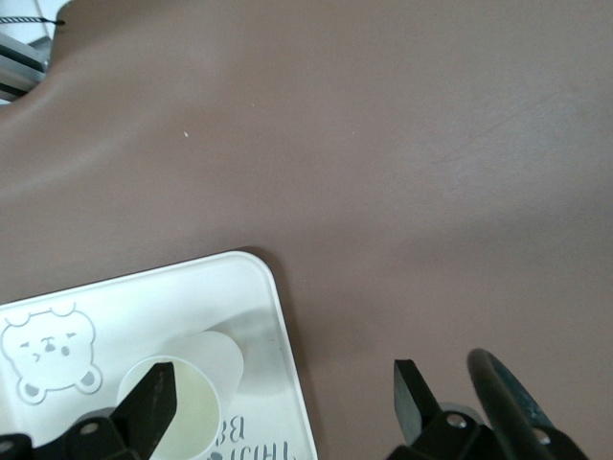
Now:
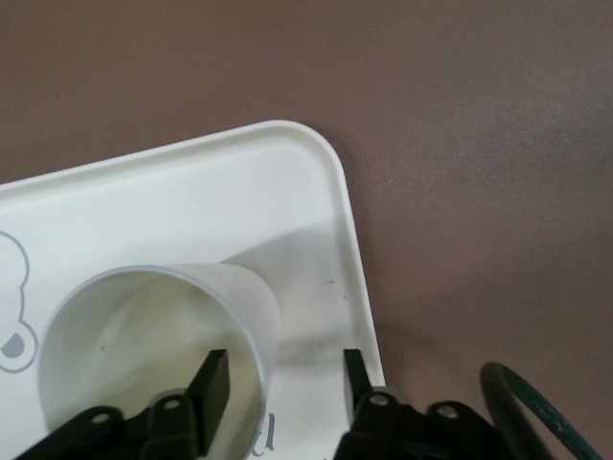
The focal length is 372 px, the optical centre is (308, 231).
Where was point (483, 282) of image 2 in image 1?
[360, 339]
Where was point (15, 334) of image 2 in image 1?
[89, 372]
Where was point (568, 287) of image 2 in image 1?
[409, 341]
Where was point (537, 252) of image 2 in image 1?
[391, 321]
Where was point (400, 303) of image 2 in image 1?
[313, 351]
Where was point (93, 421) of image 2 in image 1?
on the gripper
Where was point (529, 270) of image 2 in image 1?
[386, 332]
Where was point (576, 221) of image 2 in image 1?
[412, 303]
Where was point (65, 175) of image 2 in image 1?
[115, 281]
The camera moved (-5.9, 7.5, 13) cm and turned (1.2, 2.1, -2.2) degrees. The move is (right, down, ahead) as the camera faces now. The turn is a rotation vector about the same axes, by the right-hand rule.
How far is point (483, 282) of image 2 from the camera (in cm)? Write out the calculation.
Same point in image 1: (360, 339)
Lens distortion: small
Corrected for the turn = (360, 339) rotated by (-1.2, -2.1, 2.2) degrees = (342, 349)
Disparity in x = 342 − 483 = -141 px
Pixels from centre = 342 − 308 = 34 px
Depth = (focal length × move right − pixels from centre × move ahead) ÷ disparity = (372 × (-5.9) − 34 × 13) ÷ (-141) = (-2194.8 − 442) ÷ (-141) = -2636.8 ÷ (-141) = 18.7 cm
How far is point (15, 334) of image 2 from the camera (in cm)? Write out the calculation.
Same point in image 1: (89, 372)
Lens distortion: small
Corrected for the turn = (89, 372) rotated by (-1.2, -2.1, 2.2) degrees = (63, 375)
Disparity in x = 63 − 15 = 48 px
Pixels from centre = 63 − 308 = -245 px
Depth = (focal length × move right − pixels from centre × move ahead) ÷ disparity = (372 × (-5.9) − (-245) × 13) ÷ 48 = (-2194.8 − (-3185)) ÷ 48 = 990.2 ÷ 48 = 20.6 cm
